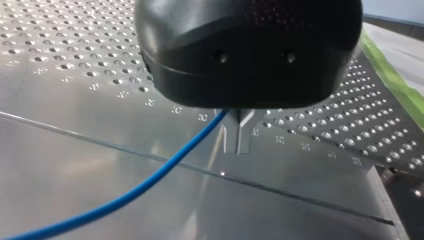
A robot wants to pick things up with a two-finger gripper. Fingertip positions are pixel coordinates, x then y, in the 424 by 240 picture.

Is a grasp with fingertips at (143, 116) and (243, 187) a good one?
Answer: No

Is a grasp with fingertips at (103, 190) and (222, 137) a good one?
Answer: Yes

